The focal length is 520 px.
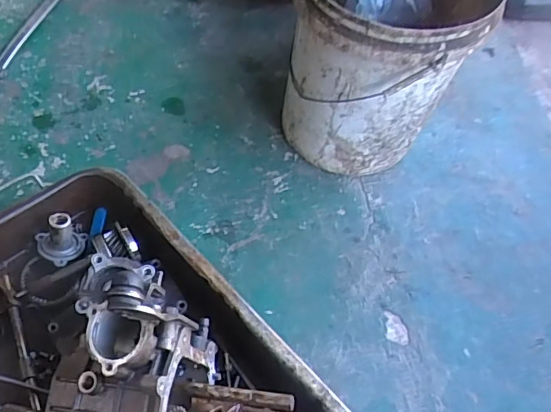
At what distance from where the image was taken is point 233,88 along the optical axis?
1.12m

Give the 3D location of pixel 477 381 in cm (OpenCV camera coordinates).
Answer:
(29.0, 26.2, 80.5)

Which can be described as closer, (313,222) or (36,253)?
(36,253)

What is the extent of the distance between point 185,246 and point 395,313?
35.2 centimetres

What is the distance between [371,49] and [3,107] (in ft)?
2.22

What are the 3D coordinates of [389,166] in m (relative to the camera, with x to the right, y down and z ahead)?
(0.197, -0.067, 1.009)

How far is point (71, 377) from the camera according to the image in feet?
1.82

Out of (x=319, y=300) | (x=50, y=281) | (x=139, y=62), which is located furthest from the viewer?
(x=139, y=62)

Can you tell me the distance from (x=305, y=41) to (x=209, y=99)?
272 mm

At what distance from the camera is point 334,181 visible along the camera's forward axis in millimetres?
991

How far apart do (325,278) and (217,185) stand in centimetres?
25.4

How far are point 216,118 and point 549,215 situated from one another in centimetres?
61.5

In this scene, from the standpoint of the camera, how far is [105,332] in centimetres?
54.4

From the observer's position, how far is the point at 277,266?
86.1 cm

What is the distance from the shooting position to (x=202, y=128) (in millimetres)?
1021

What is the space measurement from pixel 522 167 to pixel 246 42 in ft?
1.98

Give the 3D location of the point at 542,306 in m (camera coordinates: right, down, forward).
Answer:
(0.417, 0.166, 0.908)

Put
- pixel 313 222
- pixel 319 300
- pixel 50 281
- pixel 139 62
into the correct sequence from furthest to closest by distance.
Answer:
pixel 139 62 → pixel 313 222 → pixel 319 300 → pixel 50 281

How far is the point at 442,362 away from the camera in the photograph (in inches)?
32.19

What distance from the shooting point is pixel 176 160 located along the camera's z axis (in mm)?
961

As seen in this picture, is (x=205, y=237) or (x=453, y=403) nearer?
(x=453, y=403)

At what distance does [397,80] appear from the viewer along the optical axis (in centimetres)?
80.3

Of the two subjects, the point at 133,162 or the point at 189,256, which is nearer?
the point at 189,256
